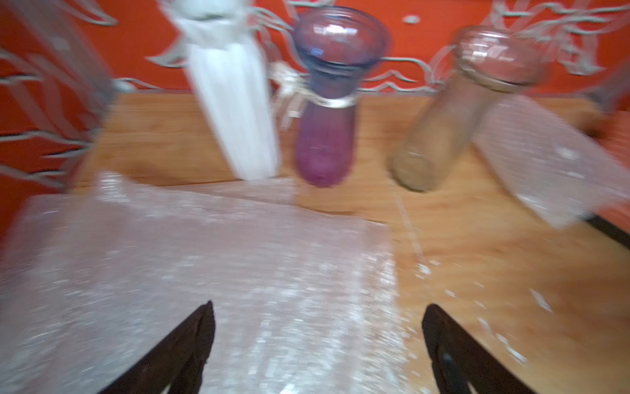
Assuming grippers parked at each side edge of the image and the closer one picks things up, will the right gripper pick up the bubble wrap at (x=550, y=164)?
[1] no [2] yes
2
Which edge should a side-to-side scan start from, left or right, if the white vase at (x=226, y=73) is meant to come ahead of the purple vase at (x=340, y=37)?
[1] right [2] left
2
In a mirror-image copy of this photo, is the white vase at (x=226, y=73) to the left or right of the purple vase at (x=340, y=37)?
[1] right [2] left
1
